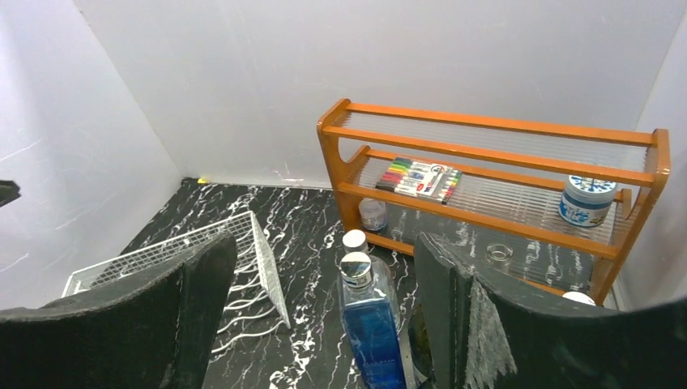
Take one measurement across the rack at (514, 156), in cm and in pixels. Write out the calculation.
Real size ≈ 49.0 cm
Opposite edges: (333, 188), (647, 218)
Size in pixels = √((647 − 333)² + (218 − 188)²) = 315 px
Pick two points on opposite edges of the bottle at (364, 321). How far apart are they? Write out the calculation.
Real size ≈ 5.6 cm
Opposite edges: (344, 324), (393, 318)
Size in pixels = √((393 − 344)² + (324 − 318)²) = 49 px
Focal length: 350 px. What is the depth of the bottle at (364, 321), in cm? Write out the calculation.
Distance = focal length × real size ÷ size in pixels = 350 × 5.6 ÷ 49 = 40.0 cm
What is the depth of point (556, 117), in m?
0.704
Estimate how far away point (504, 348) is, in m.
0.073
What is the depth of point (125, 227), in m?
0.988
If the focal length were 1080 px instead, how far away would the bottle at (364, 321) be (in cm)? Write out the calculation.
Distance = focal length × real size ÷ size in pixels = 1080 × 5.6 ÷ 49 = 123.4 cm
